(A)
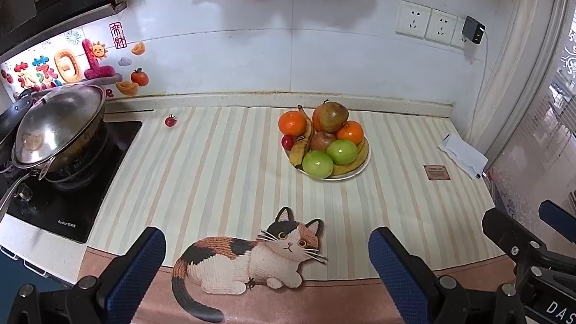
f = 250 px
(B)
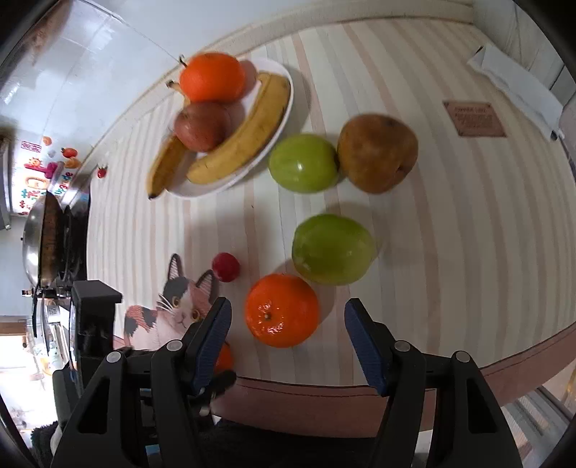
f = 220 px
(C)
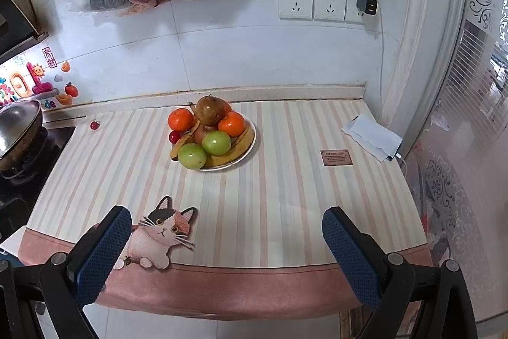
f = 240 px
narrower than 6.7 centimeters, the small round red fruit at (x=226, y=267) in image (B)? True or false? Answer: True.
